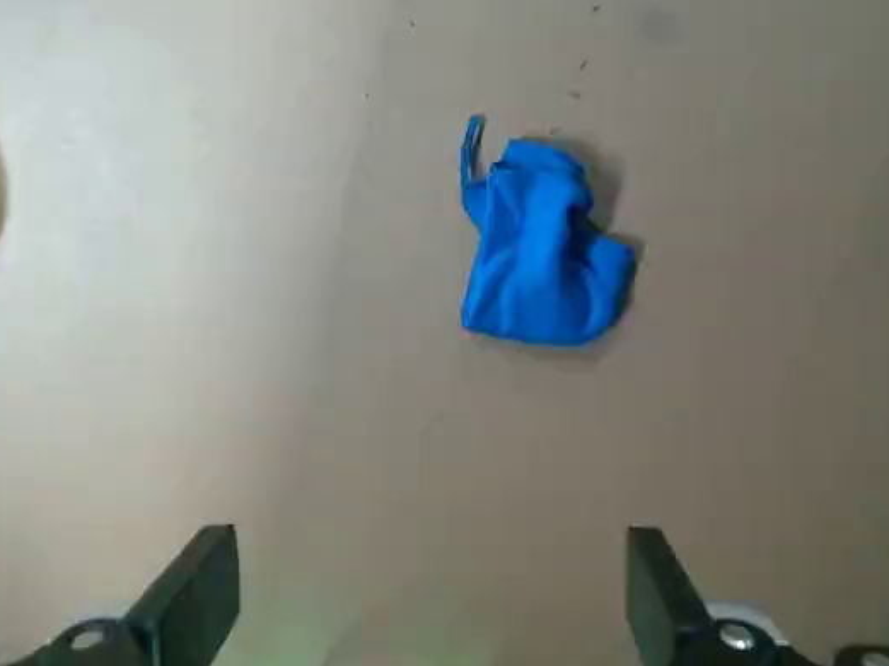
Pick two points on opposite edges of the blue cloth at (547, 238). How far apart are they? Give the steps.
True span ≈ 14.6 cm
Edges: (547, 144), (547, 344)
Span in pixels = 344 − 144 = 200 px
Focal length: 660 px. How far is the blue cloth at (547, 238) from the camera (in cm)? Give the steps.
Depth = focal length × true span / span in pixels = 660 × 14.6 / 200 = 48.2 cm
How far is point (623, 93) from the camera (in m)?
0.449
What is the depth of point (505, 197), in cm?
44.8
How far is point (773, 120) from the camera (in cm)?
45.2
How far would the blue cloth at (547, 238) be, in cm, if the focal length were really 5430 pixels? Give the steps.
Depth = focal length × true span / span in pixels = 5430 × 14.6 / 200 = 396.4 cm
